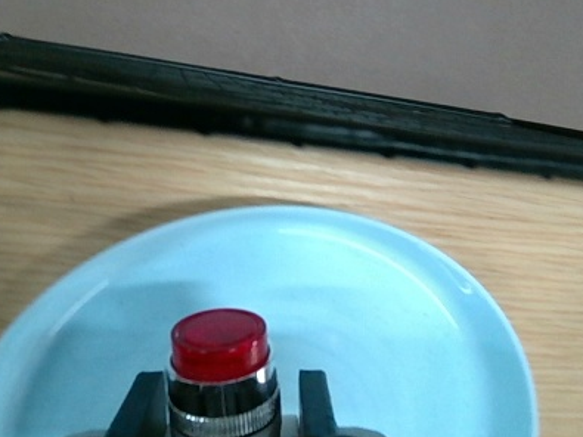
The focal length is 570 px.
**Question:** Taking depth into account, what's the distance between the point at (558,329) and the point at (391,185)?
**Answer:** 83 millimeters.

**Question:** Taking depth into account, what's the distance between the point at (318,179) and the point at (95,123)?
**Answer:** 65 millimeters.

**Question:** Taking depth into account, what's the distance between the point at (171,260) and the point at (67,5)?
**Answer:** 196 millimeters.

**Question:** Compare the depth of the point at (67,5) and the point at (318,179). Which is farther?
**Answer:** The point at (67,5).

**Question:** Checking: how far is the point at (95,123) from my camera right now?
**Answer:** 153 millimeters.

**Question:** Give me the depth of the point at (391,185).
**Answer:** 174 millimeters.

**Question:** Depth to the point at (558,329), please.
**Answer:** 202 millimeters.

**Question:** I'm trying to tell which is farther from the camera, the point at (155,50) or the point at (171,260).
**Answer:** The point at (155,50).

